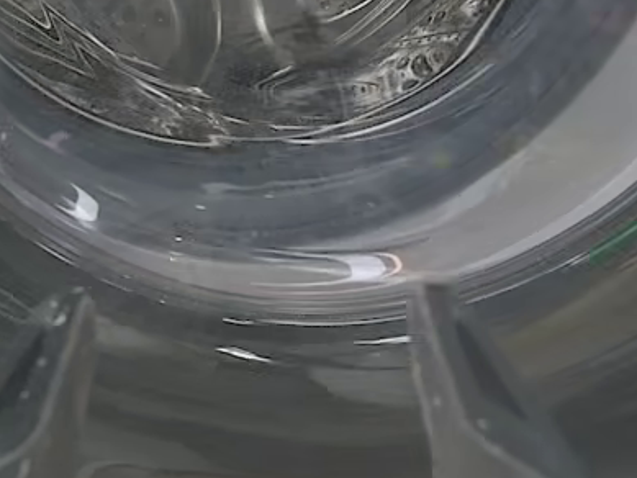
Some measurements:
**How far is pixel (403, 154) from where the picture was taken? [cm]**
37.8 centimetres

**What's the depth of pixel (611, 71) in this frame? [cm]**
36.1 centimetres

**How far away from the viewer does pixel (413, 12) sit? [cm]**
37.1 centimetres

